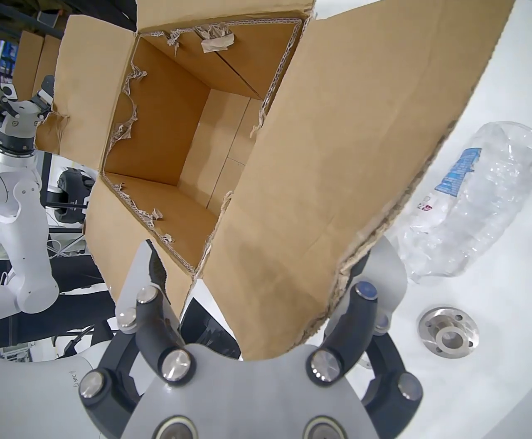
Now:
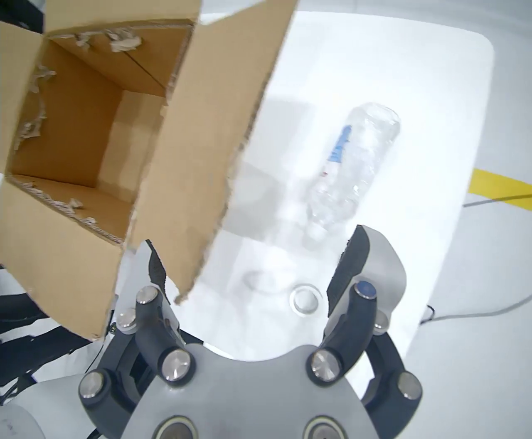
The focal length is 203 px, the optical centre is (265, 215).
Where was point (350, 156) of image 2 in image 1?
[472, 189]
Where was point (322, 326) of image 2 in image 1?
hidden
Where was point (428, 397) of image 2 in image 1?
out of view
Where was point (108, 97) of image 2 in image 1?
[194, 100]
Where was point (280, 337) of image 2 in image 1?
hidden
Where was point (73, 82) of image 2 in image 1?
[164, 87]
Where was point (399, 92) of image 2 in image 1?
out of view
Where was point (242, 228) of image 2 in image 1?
hidden
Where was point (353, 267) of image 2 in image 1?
on the gripper
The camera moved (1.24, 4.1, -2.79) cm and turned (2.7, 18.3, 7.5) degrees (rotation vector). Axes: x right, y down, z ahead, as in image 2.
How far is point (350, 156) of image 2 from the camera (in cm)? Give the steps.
Match in image 1: (472, 189)
Lens distortion: too large to triangulate
Depth by eye ≈ 25.2 cm
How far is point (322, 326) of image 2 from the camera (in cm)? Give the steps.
Match in image 1: hidden, so can't triangulate
Depth by eye ≈ 30.6 cm
